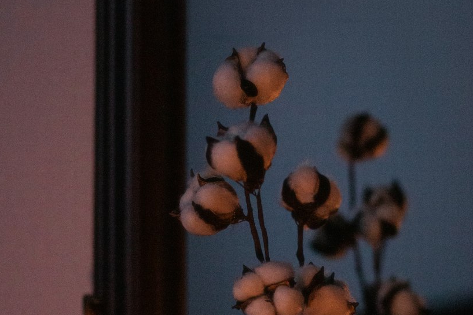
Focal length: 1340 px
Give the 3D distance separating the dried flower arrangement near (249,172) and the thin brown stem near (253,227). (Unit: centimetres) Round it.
Approximately 5 cm
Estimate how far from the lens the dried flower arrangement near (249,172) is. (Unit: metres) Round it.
Approximately 0.86 m
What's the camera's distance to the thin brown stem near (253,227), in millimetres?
Approximately 894 mm
